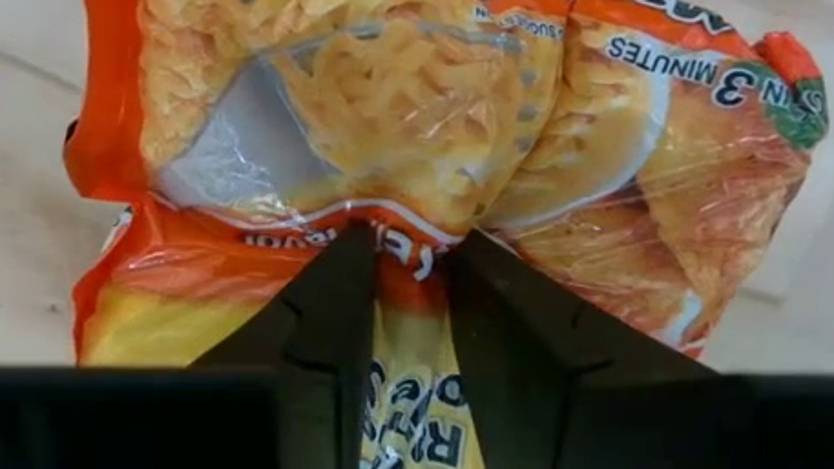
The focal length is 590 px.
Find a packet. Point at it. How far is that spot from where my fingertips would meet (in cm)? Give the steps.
Where the fingertips would meet: pixel (416, 250), depth ≈ 10.9 cm
Packet: pixel (639, 207), depth ≈ 9.9 cm
Forward = object depth - fingertip depth = 9.9 - 10.9 = -1.0 cm
Right of the fingertips ≈ 3.7 cm
Down from the fingertips ≈ -0.9 cm
Total distance = √(forward² + right² + down²) = √((-1.0)² + 3.7² + (-0.9)²) = 3.9 cm
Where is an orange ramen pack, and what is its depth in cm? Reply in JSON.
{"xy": [340, 79], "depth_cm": 9.4}
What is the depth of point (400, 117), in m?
0.094
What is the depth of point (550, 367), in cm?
6.2
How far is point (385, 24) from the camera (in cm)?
9.3
